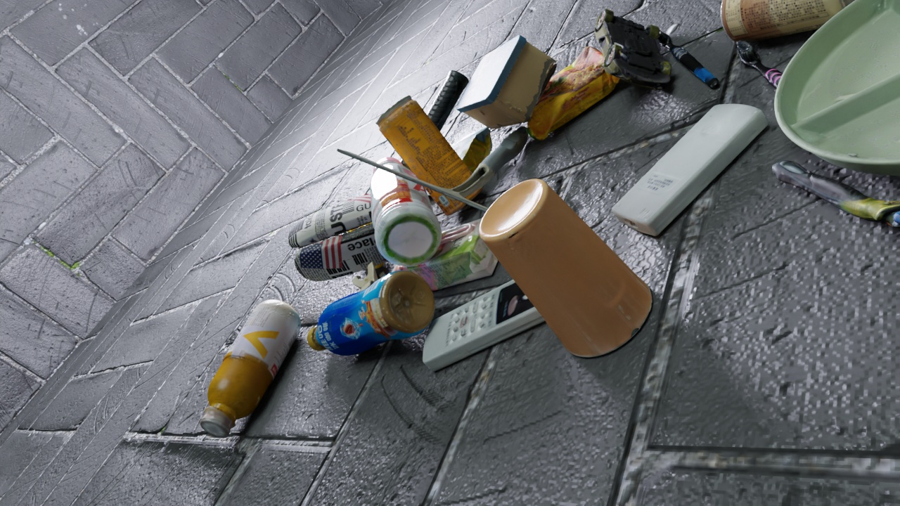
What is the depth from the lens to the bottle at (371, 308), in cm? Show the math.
Opposite edges: (313, 349), (431, 290)
Real size across the view ~ 14.2 cm
Size in pixels = sqrt((431 - 313)**2 + (349 - 290)**2) = 132 px
Focal length ~ 650 px
Distance = focal length * real size / size in pixels = 650 * 14.2 / 132 = 69.9 cm
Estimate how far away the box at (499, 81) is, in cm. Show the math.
Opposite edges: (530, 43), (484, 125)
Real size across the view ~ 11.7 cm
Size in pixels = sqrt((530 - 484)**2 + (125 - 43)**2) = 94 px
Distance = focal length * real size / size in pixels = 650 * 11.7 / 94 = 80.9 cm
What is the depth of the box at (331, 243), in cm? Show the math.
Opposite edges: (289, 244), (371, 222)
Real size across the view ~ 10.9 cm
Size in pixels = sqrt((371 - 289)**2 + (244 - 222)**2) = 85 px
Distance = focal length * real size / size in pixels = 650 * 10.9 / 85 = 83.4 cm
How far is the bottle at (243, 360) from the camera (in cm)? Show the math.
Opposite edges: (286, 302), (210, 435)
Real size across the view ~ 19.6 cm
Size in pixels = sqrt((286 - 210)**2 + (435 - 302)**2) = 153 px
Distance = focal length * real size / size in pixels = 650 * 19.6 / 153 = 83.3 cm
